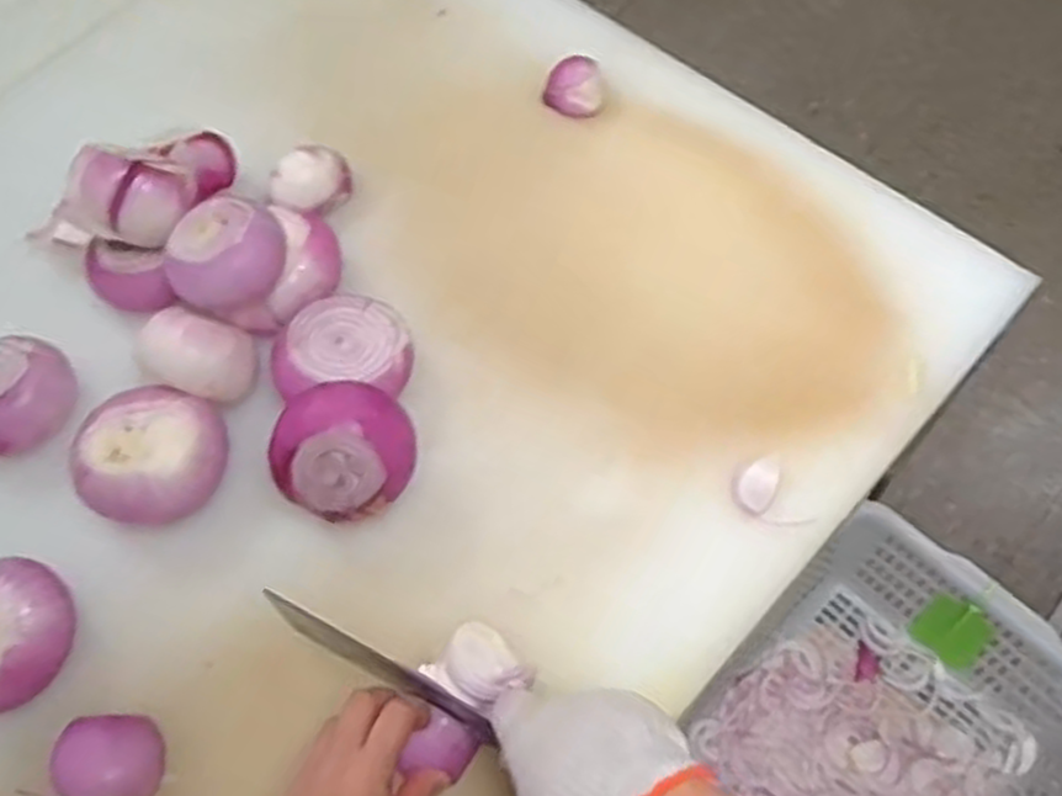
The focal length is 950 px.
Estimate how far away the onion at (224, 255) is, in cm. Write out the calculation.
Edges: (163, 254), (285, 254)
Actual size ≈ 8.8 cm
Apparent size = 285 - 163 = 122 px
Distance = focal length · actual size / apparent size = 950 · 8.8 / 122 = 68.5 cm
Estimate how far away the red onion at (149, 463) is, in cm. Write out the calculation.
Edges: (70, 454), (227, 454)
Actual size ≈ 10.9 cm
Apparent size = 227 - 70 = 157 px
Distance = focal length · actual size / apparent size = 950 · 10.9 / 157 = 66.0 cm
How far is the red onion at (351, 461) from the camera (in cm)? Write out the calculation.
Edges: (267, 451), (417, 451)
Actual size ≈ 10.0 cm
Apparent size = 417 - 267 = 150 px
Distance = focal length · actual size / apparent size = 950 · 10.0 / 150 = 63.3 cm
